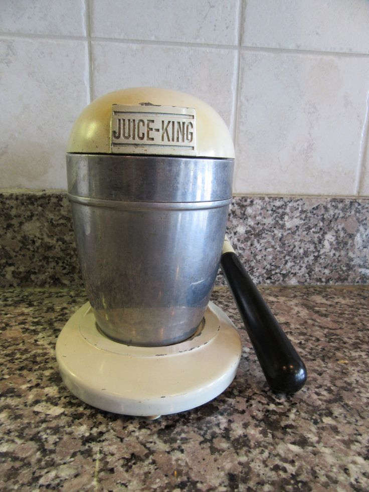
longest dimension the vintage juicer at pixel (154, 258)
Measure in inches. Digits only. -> 10.4
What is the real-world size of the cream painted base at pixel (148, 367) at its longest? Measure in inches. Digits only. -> 5.8
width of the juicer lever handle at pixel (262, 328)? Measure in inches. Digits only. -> 1.0
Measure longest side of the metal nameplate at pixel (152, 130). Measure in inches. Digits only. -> 2.5
